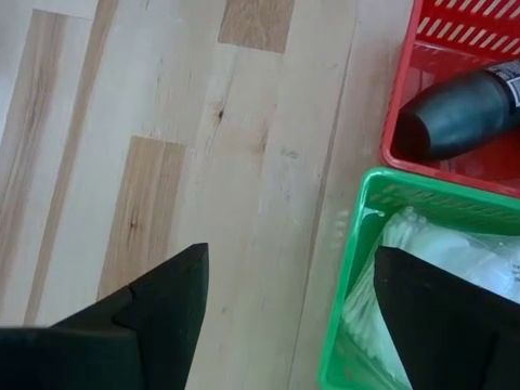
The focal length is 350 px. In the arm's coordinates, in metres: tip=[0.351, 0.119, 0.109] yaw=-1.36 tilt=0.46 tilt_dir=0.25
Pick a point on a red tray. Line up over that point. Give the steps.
Red tray: at (466, 33)
Spot straight below the gripper: (277, 243)
Error right in the image ≈ 0.117 m
Error up in the image ≈ 0.131 m
Image right, in the arm's axes = (cos(yaw), sin(yaw)) = (cos(-1.36), sin(-1.36)) = (0.209, -0.978)
Image up, in the arm's axes = (-sin(yaw), cos(yaw)) = (0.978, 0.209)
Move = error right × image right + error up × image up = 0.117 × (0.209, -0.978) + 0.131 × (0.978, 0.209) = (0.153, -0.087) m
Goal = tip + move = (0.351, 0.119) + (0.153, -0.087) = (0.504, 0.032) m
Length of the move = √(0.153² + (-0.087)²) = 0.176 m
Lined up before the move (within 0.02 m)? 0.176 ≥ 0.02, so no
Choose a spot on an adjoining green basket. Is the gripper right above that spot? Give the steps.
Adjoining green basket: at (466, 209)
Spot straight below the gripper: (277, 243)
Error right in the image ≈ 0.100 m
Error up in the image ≈ 0.019 m
Image right, in the arm's axes = (cos(yaw), sin(yaw)) = (cos(-1.36), sin(-1.36)) = (0.209, -0.978)
Image up, in the arm's axes = (-sin(yaw), cos(yaw)) = (0.978, 0.209)
Move = error right × image right + error up × image up = 0.100 × (0.209, -0.978) + 0.019 × (0.978, 0.209) = (0.039, -0.094) m
Goal = tip + move = (0.351, 0.119) + (0.039, -0.094) = (0.390, 0.025) m
Length of the move = √(0.039² + (-0.094)²) = 0.102 m
Lined up (within 0.02 m)? 0.102 ≥ 0.02, so no
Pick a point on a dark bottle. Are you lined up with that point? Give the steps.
Dark bottle: at (470, 108)
Spot straight below the gripper: (277, 243)
Error right in the image ≈ 0.103 m
Error up in the image ≈ 0.074 m
Image right, in the arm's axes = (cos(yaw), sin(yaw)) = (cos(-1.36), sin(-1.36)) = (0.209, -0.978)
Image up, in the arm's axes = (-sin(yaw), cos(yaw)) = (0.978, 0.209)
Move = error right × image right + error up × image up = 0.103 × (0.209, -0.978) + 0.074 × (0.978, 0.209) = (0.094, -0.085) m
Goal = tip + move = (0.351, 0.119) + (0.094, -0.085) = (0.445, 0.034) m
Length of the move = √(0.094² + (-0.085)²) = 0.127 m
Lined up (within 0.02 m)? 0.127 ≥ 0.02, so no
